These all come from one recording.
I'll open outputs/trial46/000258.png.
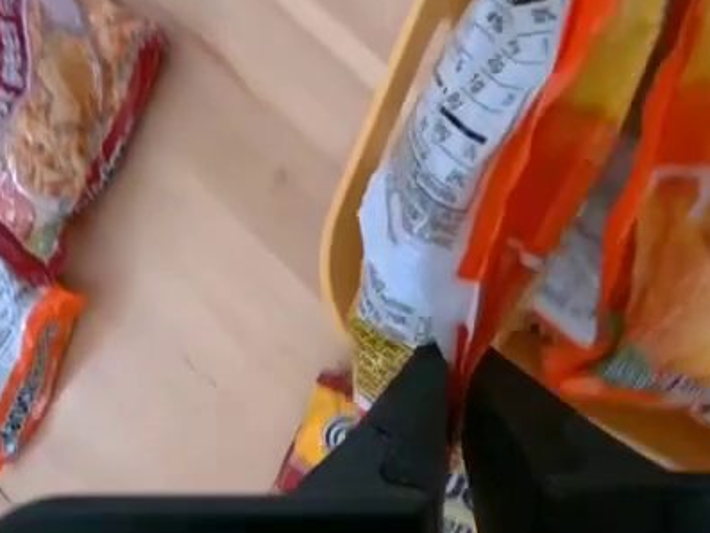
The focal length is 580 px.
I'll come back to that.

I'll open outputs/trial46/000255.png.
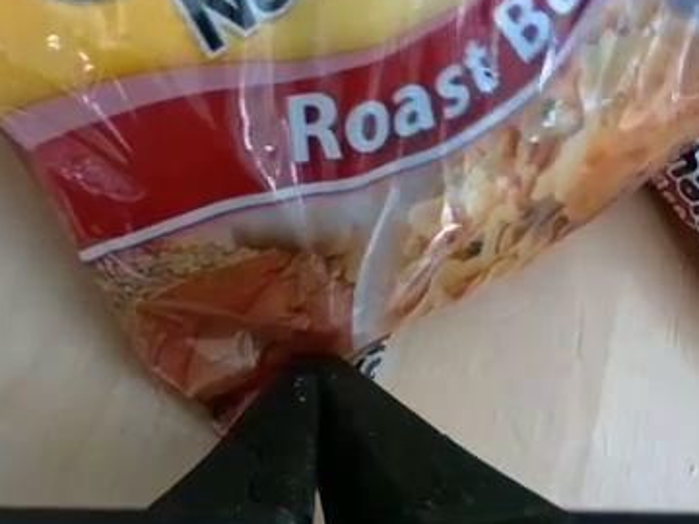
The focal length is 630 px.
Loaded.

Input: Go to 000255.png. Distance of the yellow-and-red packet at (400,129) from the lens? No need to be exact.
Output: Close to 0.09 m.
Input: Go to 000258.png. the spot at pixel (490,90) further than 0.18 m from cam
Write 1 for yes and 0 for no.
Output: 0
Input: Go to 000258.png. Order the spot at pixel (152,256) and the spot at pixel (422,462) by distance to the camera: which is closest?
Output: The spot at pixel (422,462), I think.
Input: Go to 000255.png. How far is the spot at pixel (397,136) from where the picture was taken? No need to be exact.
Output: Estimated at 0.09 m.
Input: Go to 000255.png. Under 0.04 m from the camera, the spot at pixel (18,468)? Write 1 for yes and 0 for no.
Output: 0
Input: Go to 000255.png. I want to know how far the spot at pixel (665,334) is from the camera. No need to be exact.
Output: Depth: 0.16 m.
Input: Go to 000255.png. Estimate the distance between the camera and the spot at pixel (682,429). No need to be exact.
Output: The spot at pixel (682,429) sits about 0.15 m away.
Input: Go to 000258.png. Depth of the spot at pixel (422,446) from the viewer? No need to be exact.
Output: I'd estimate 0.07 m.
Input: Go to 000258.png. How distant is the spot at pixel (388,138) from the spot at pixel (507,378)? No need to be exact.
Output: About 0.09 m.
